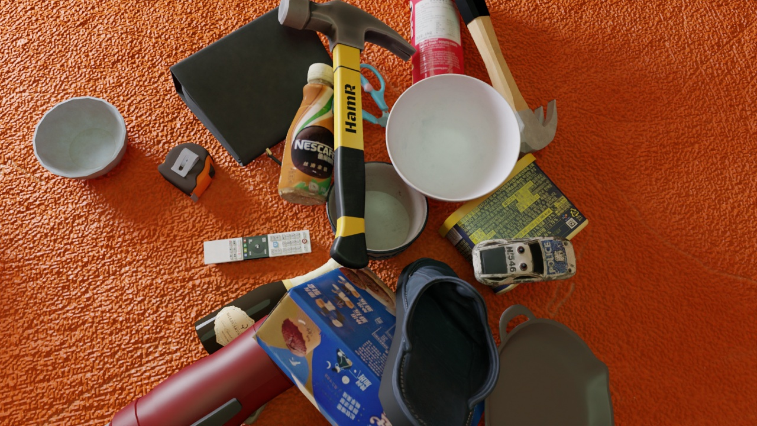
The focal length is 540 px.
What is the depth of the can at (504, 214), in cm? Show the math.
Opposite edges: (468, 261), (559, 188)
Actual size ≈ 13.6 cm
Apparent size = √((559 - 468)² + (261 - 188)²) = 117 px
Depth = focal length · actual size / apparent size = 540 · 13.6 / 117 = 62.8 cm
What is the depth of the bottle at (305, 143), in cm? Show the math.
Opposite edges: (323, 63), (302, 204)
Actual size ≈ 16.8 cm
Apparent size = √((323 - 302)² + (204 - 63)²) = 143 px
Depth = focal length · actual size / apparent size = 540 · 16.8 / 143 = 63.4 cm
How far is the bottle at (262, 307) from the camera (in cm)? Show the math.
Opposite edges: (202, 344), (329, 258)
Actual size ≈ 17.2 cm
Apparent size = √((329 - 202)² + (344 - 258)²) = 153 px
Depth = focal length · actual size / apparent size = 540 · 17.2 / 153 = 60.7 cm
